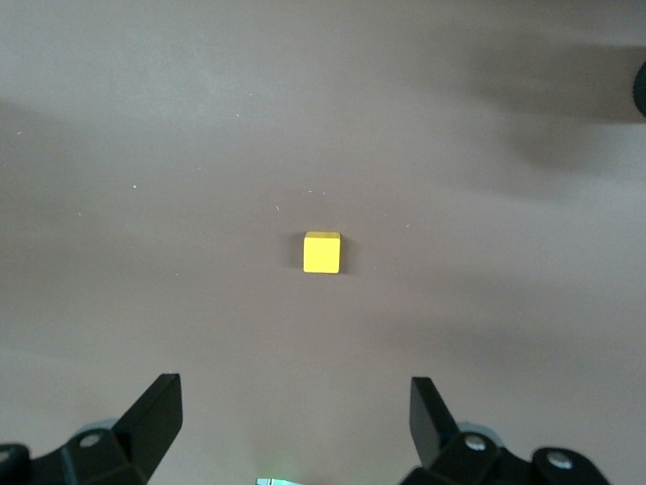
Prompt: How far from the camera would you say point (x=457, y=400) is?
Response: 63.0 cm

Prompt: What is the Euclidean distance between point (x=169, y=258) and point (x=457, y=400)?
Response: 51.5 cm

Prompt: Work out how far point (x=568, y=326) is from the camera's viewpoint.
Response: 59.4 cm

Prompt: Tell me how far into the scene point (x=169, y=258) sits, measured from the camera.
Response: 60.9 cm

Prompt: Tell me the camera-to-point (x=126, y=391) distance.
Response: 66.2 cm

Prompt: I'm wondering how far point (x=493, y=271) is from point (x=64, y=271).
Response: 67.3 cm

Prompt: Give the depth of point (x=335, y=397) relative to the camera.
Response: 64.2 cm

